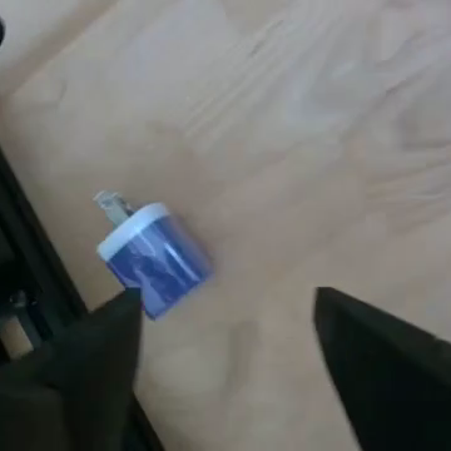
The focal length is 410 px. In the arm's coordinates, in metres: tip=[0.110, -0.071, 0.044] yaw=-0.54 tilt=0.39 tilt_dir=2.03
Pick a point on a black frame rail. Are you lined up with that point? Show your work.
Black frame rail: pixel (23, 251)
Where the gripper would land: (261, 258)
Gap right in the image ≈ -0.081 m
Gap up in the image ≈ 0.005 m
Image right, in the arm's axes = (cos(yaw), sin(yaw)) = (cos(-0.54), sin(-0.54)) = (0.858, -0.514)
Image up, in the arm's axes = (-sin(yaw), cos(yaw)) = (0.514, 0.858)
Move = gap right × image right + gap up × image up = -0.081 × (0.858, -0.514) + 0.005 × (0.514, 0.858) = (-0.067, 0.046) m
Goal = tip + move = (0.110, -0.071) + (-0.067, 0.046) = (0.043, -0.025) m
Length of the move = √((-0.067)² + 0.046²) = 0.081 m
Lined up (within 0.02 m)? 0.081 ≥ 0.02, so no
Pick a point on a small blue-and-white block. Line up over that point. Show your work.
Small blue-and-white block: pixel (152, 261)
Where the gripper would land: (261, 258)
Gap right in the image ≈ -0.041 m
Gap up in the image ≈ -0.001 m
Image right, in the arm's axes = (cos(yaw), sin(yaw)) = (cos(-0.54), sin(-0.54)) = (0.858, -0.514)
Image up, in the arm's axes = (-sin(yaw), cos(yaw)) = (0.514, 0.858)
Move = gap right × image right + gap up × image up = -0.041 × (0.858, -0.514) + (-0.001) × (0.514, 0.858) = (-0.036, 0.020) m
Goal = tip + move = (0.110, -0.071) + (-0.036, 0.020) = (0.074, -0.051) m
Length of the move = √((-0.036)² + 0.020²) = 0.041 m
Lined up before the move (within 0.02 m)? 0.041 ≥ 0.02, so no
